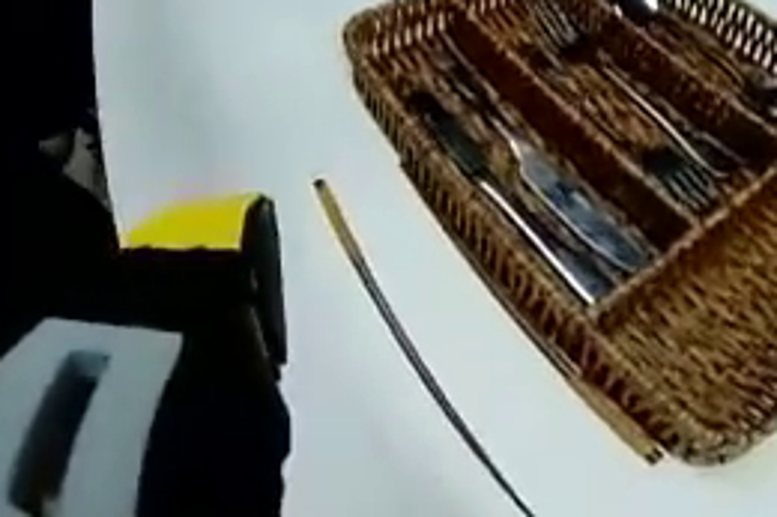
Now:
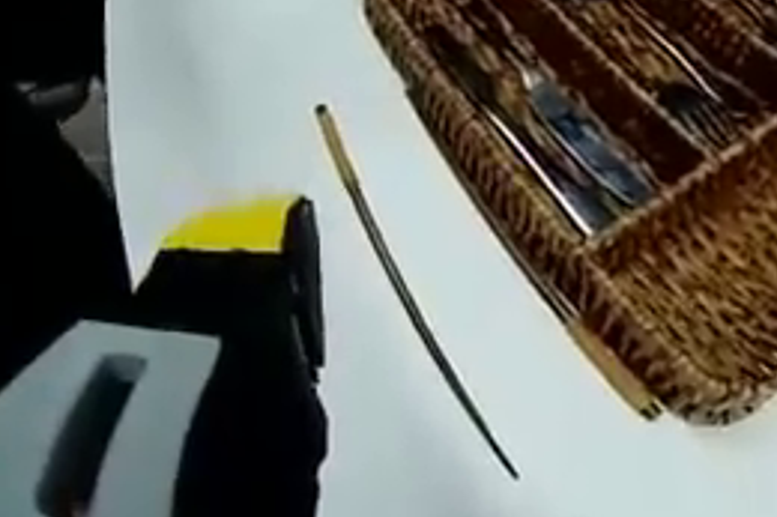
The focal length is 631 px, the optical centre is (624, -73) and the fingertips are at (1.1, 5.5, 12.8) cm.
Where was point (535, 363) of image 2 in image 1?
[546, 420]
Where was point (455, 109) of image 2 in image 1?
[453, 187]
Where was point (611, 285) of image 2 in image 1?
[611, 349]
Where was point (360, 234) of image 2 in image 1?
[367, 304]
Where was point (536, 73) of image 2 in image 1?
[524, 141]
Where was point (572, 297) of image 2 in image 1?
[574, 357]
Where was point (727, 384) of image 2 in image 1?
[723, 431]
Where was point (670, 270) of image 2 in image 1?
[664, 326]
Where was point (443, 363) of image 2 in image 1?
[456, 418]
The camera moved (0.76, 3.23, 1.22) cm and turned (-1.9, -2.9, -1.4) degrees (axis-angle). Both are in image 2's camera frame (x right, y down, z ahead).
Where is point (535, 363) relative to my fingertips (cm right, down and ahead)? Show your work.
In image 1: (546, 420)
Lens distortion: too large to triangulate
Depth ≈ 22.9 cm
Right of the camera ≈ -4.0 cm
Down from the camera ≈ 19.4 cm
Offset = (right, down, depth) - fingertips = (-4.0, 19.4, 22.9) - (1.1, 5.5, 12.8) = (-5.1, 13.9, 10.1) cm
Is that point where the fingertips would close? no
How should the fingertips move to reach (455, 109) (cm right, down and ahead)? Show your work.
In image 1: (453, 187)
Lens distortion: too large to triangulate
Depth ≈ 29.5 cm
Right of the camera ≈ -8.3 cm
Down from the camera ≈ 9.0 cm
Offset = (right, down, depth) - fingertips = (-8.3, 9.0, 29.5) - (1.1, 5.5, 12.8) = (-9.4, 3.5, 16.7) cm
Is that point where the fingertips would close? no
